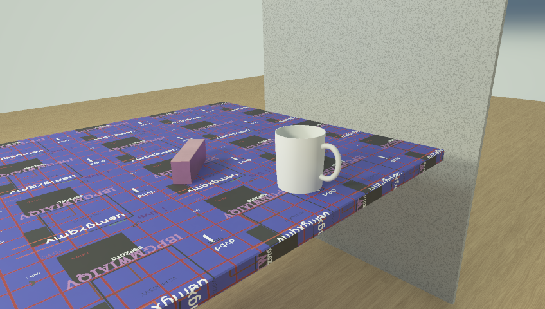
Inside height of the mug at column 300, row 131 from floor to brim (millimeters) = 103 mm
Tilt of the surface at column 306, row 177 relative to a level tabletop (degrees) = 87 degrees
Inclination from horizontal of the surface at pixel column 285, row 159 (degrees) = 88 degrees
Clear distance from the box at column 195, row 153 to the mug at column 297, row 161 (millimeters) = 169 mm
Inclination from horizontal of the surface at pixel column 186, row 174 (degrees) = 90 degrees
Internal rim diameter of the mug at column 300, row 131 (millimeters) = 93 mm
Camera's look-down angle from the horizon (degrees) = 19 degrees
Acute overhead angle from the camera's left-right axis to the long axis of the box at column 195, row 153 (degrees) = 88 degrees
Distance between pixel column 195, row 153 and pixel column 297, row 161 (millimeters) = 232 mm
